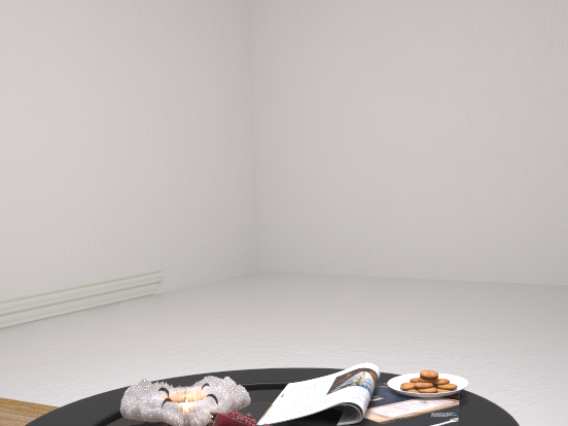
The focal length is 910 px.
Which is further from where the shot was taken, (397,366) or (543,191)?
(543,191)

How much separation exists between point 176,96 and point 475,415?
16.9 feet

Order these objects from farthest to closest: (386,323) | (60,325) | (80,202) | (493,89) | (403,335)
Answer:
(493,89)
(80,202)
(60,325)
(386,323)
(403,335)

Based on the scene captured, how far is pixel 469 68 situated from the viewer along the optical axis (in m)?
6.39

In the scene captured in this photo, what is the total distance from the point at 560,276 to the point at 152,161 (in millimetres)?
2913

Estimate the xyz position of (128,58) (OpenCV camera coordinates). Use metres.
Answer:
(-1.05, -1.05, 6.16)

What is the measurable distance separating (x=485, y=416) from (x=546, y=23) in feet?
16.0

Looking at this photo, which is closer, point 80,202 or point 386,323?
point 386,323

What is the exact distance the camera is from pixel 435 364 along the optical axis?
13.2ft

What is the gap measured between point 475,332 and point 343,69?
288 cm

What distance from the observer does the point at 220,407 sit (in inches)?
68.1

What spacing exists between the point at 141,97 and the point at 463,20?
2.32 m

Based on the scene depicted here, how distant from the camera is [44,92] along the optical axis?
18.2 ft

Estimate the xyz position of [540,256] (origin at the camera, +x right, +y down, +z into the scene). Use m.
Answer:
(1.76, 0.30, 6.22)

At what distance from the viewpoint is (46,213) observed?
18.3 ft

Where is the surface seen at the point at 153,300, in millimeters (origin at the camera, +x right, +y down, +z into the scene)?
(-870, 588, 6149)

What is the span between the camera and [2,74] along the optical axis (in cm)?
529

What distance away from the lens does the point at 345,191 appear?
7013 millimetres

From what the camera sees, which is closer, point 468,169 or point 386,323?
point 386,323

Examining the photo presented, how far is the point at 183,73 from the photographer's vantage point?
666cm

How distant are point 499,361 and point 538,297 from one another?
176cm

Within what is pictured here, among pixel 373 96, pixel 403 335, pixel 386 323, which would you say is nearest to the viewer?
pixel 403 335

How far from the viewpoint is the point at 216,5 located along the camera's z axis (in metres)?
6.99
